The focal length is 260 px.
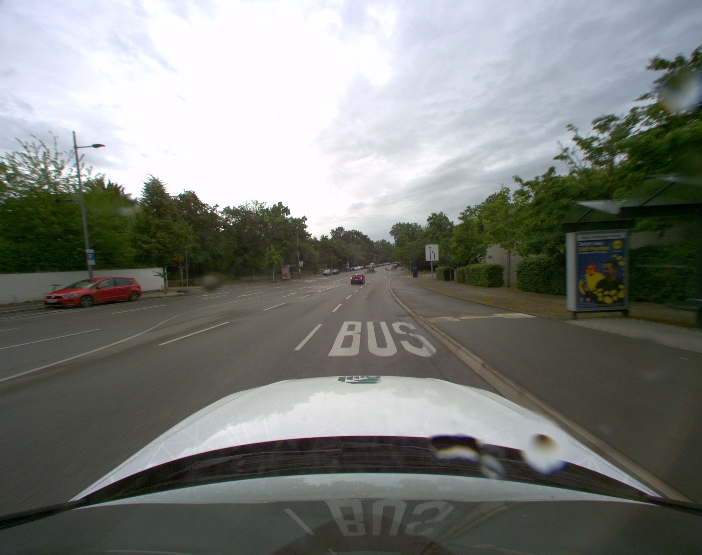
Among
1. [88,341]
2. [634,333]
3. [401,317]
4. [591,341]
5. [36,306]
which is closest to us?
[591,341]

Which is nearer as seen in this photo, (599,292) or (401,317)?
(599,292)

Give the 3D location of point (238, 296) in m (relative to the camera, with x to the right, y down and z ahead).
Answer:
(-8.88, 1.57, 19.84)

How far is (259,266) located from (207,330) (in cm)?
4326

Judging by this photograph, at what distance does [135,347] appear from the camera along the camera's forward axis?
5.83 m

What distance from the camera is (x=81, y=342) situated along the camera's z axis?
648 cm

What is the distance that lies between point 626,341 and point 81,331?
1374 cm

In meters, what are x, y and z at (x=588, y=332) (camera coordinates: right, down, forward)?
(4.90, 1.17, 5.53)

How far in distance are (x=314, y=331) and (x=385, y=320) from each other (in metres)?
2.92

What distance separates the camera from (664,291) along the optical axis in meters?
8.03

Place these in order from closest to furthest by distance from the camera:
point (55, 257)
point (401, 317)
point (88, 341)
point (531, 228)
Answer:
1. point (88, 341)
2. point (401, 317)
3. point (531, 228)
4. point (55, 257)

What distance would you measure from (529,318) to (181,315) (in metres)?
12.6

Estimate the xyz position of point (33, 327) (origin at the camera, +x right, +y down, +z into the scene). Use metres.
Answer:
(-10.77, 1.71, 8.79)

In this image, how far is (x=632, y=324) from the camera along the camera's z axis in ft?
19.4

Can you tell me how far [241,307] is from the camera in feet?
43.5

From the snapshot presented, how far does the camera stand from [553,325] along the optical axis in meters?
6.38

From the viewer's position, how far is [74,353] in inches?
213

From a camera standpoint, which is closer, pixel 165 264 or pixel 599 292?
pixel 599 292

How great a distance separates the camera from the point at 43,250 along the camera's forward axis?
17.7 meters

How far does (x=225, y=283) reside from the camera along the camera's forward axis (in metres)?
39.3

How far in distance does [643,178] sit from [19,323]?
18344 mm

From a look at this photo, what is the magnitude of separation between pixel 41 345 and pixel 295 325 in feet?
19.8

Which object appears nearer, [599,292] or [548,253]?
[599,292]
